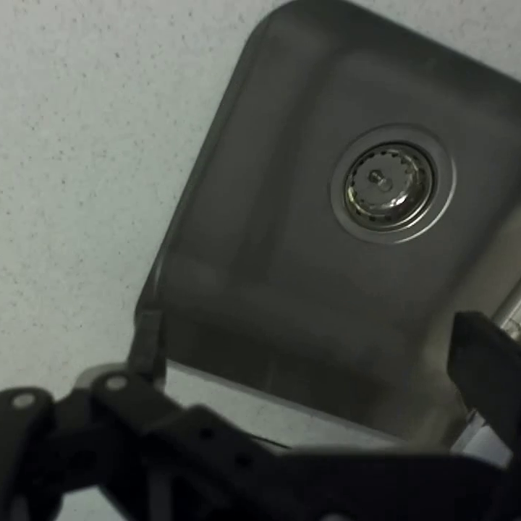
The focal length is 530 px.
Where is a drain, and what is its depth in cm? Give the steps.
Pixel: (391, 178)
Opposite edges: (344, 187), (432, 187)
Span in pixels = 432 - 344 = 88 px
Physical span ~ 8.4 cm
Distance from the camera = focal length * physical span / span in pixels = 530 * 8.4 / 88 = 50.6 cm
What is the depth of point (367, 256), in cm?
53.3
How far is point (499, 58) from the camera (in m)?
0.31
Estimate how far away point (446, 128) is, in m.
0.47
